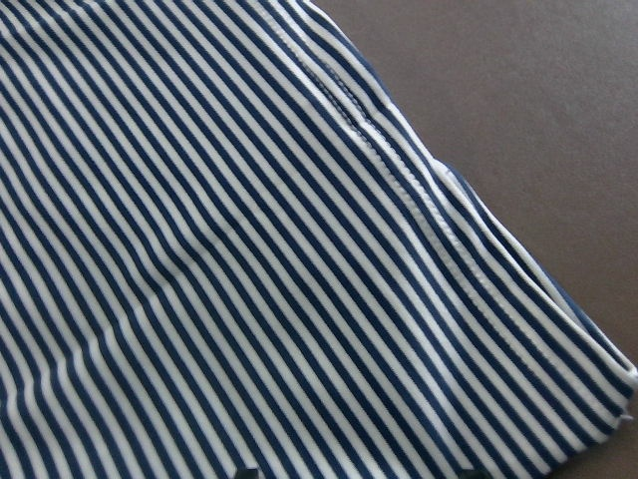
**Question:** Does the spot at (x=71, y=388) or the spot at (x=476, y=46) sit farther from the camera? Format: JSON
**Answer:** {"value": "spot at (x=476, y=46)"}

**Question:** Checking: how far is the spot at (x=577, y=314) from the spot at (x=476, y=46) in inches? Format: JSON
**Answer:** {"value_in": 4.6}

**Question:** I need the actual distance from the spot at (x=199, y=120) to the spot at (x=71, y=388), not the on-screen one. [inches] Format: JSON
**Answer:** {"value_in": 4.4}

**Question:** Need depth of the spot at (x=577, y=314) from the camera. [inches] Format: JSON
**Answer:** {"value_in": 6.2}

